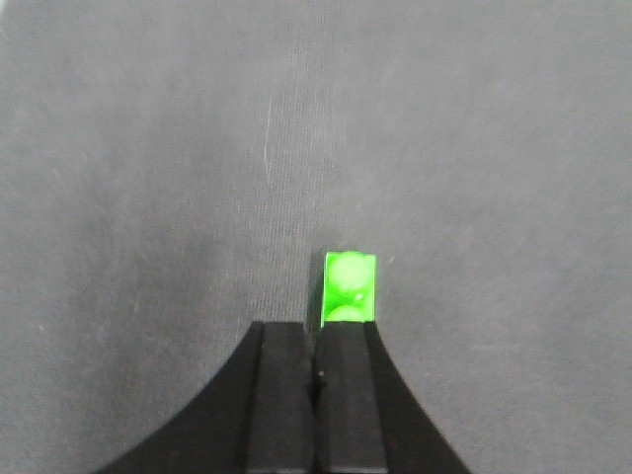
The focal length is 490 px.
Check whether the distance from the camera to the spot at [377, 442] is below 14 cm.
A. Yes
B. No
A.
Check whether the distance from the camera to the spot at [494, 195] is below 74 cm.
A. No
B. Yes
B.
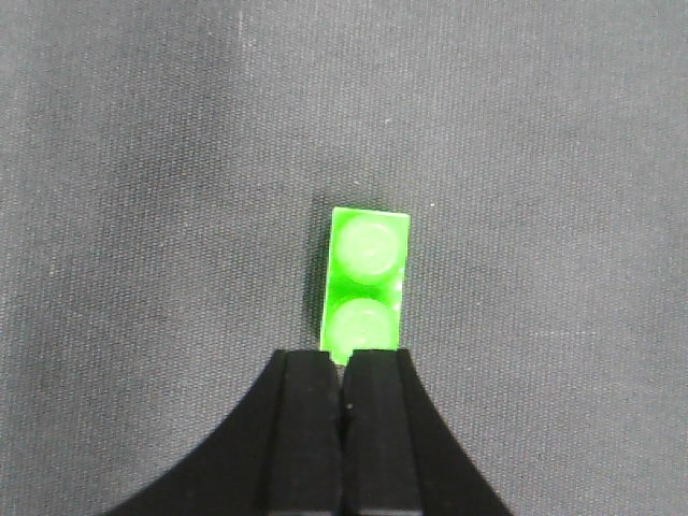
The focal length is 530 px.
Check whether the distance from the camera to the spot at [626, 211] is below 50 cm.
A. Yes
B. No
A.
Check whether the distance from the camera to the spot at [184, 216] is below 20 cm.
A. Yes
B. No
B.
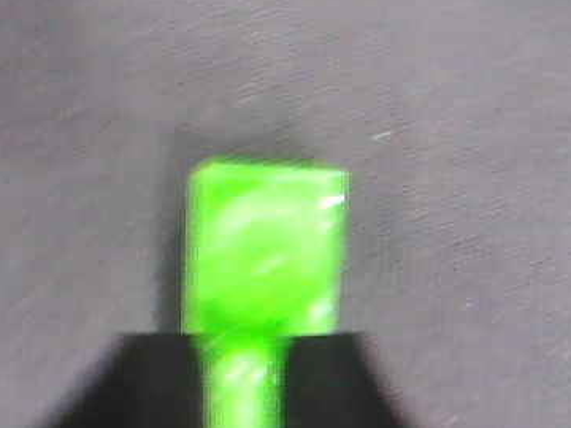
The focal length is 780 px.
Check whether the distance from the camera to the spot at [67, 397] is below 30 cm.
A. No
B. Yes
B.
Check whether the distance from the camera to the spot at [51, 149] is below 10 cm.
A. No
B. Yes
A.
